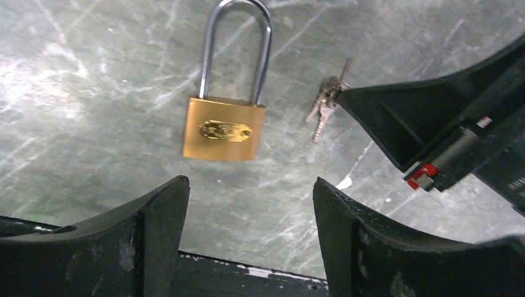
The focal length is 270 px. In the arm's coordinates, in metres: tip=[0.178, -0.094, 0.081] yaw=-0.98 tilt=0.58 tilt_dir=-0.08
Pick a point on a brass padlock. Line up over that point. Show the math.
Brass padlock: pixel (224, 127)
Spot straight below the gripper: (224, 142)
Gap right in the image ≈ 0.000 m
Gap up in the image ≈ 0.011 m
Image right, in the arm's axes = (cos(yaw), sin(yaw)) = (cos(-0.98), sin(-0.98)) = (0.557, -0.830)
Image up, in the arm's axes = (-sin(yaw), cos(yaw)) = (0.830, 0.557)
Move = gap right × image right + gap up × image up = 0.000 × (0.557, -0.830) + 0.011 × (0.830, 0.557) = (0.009, 0.006) m
New position = tip + move = (0.178, -0.094) + (0.009, 0.006) = (0.187, -0.088) m
Length of the move = √(0.009² + 0.006²) = 0.011 m
Lined up before the move (within 0.02 m)? 0.011 < 0.02, so yes
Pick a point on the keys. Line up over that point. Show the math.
Keys: pixel (325, 105)
Spot straight below the gripper: (224, 142)
Gap right in the image ≈ 0.094 m
Gap up in the image ≈ 0.016 m
Image right, in the arm's axes = (cos(yaw), sin(yaw)) = (cos(-0.98), sin(-0.98)) = (0.557, -0.830)
Image up, in the arm's axes = (-sin(yaw), cos(yaw)) = (0.830, 0.557)
Move = gap right × image right + gap up × image up = 0.094 × (0.557, -0.830) + 0.016 × (0.830, 0.557) = (0.066, -0.069) m
New position = tip + move = (0.178, -0.094) + (0.066, -0.069) = (0.244, -0.163) m
Length of the move = √(0.066² + (-0.069)²) = 0.095 m
Lined up before the move (within 0.02 m)? 0.095 ≥ 0.02, so no
